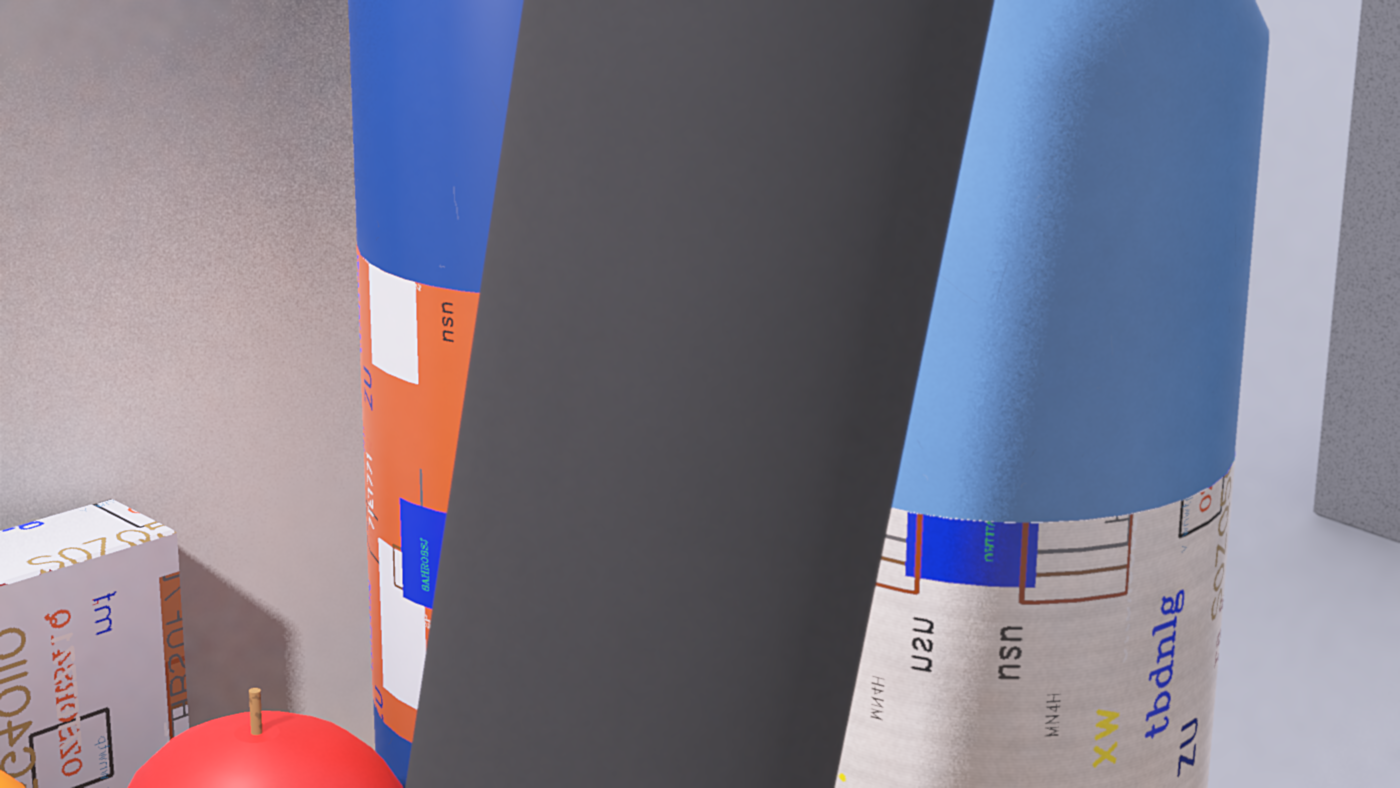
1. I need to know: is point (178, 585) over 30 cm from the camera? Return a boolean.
True
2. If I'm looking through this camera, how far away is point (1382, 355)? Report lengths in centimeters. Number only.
245.4
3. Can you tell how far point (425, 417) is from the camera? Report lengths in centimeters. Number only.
58.2
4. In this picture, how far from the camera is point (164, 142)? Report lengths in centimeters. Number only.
61.5
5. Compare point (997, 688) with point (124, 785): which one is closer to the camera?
point (997, 688)
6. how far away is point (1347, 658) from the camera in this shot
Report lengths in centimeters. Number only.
224.7
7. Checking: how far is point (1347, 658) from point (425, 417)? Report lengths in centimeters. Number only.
179.0
